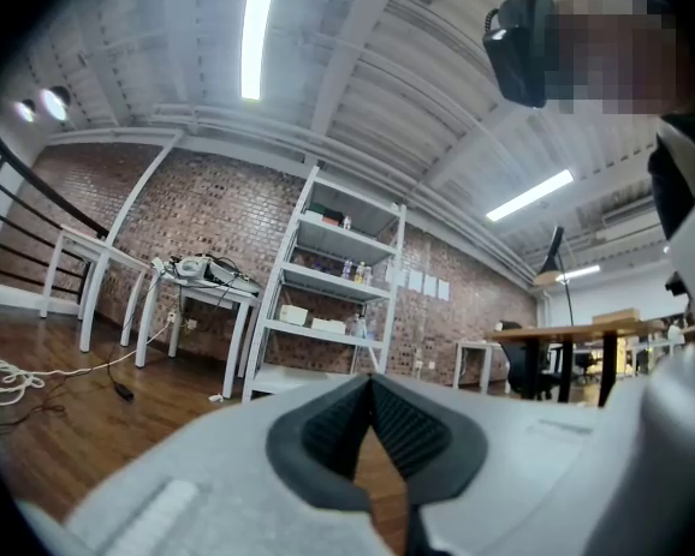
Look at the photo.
> How far back from the lens is point x=215, y=273 in cm?
109cm
> distance from point x=445, y=376 to point x=520, y=300 in cm?
299cm
> closest to cam between point x=465, y=309 and point x=445, y=376?
Point x=445, y=376
> camera to point x=419, y=210 distance pls
I need it in cm.
256cm
